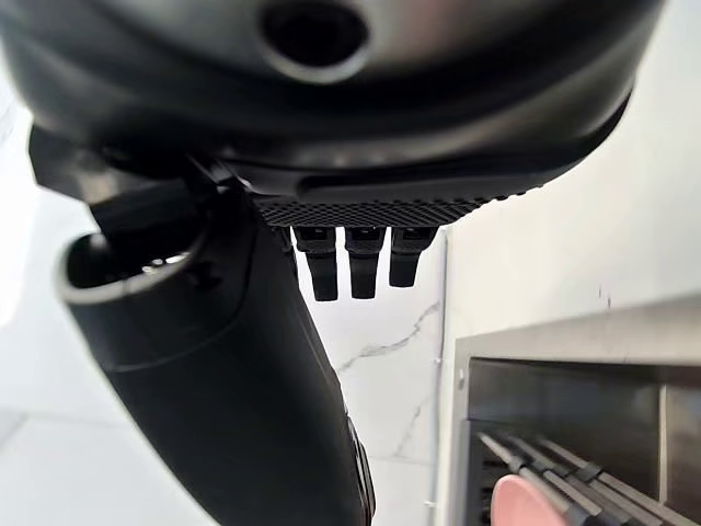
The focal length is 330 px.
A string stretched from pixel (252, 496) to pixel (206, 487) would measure 1.0 centimeters.
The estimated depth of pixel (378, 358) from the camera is 48.3 centimeters.
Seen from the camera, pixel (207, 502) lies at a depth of 6.5 centimeters.
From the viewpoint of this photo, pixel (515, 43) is 4.0 centimeters away.
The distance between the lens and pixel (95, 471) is 39.4 centimeters.
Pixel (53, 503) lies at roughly 37.7 centimeters from the camera.
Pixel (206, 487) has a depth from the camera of 6.4 centimeters.
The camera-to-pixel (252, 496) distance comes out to 6.7 centimeters.
